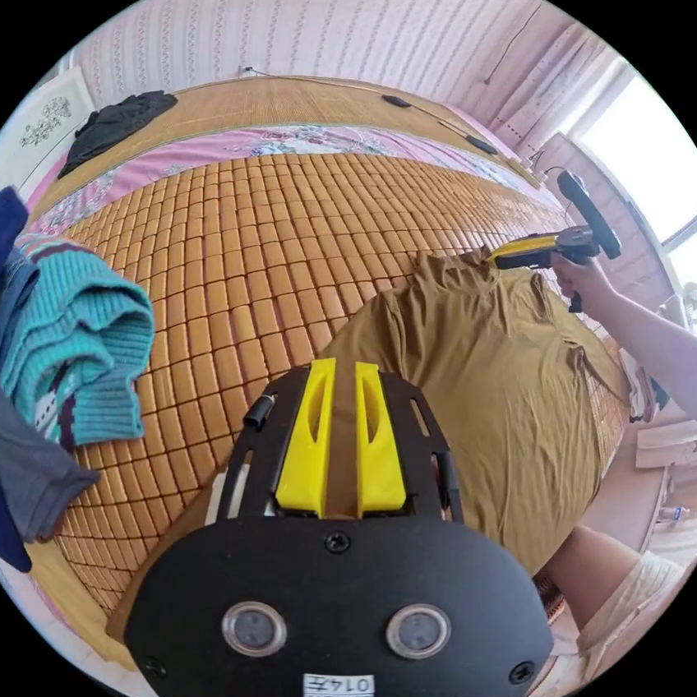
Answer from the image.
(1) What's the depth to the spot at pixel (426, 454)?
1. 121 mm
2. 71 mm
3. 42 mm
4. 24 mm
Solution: 2. 71 mm
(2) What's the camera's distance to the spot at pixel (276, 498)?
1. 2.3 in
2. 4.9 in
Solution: 1. 2.3 in
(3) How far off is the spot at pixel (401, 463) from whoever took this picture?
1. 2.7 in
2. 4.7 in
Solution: 1. 2.7 in
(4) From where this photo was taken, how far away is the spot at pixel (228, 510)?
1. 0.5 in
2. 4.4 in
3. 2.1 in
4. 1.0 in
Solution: 3. 2.1 in
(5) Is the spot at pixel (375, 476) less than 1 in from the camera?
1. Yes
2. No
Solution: 2. No
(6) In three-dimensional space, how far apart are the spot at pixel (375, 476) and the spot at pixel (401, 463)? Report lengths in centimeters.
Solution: 1.0 cm
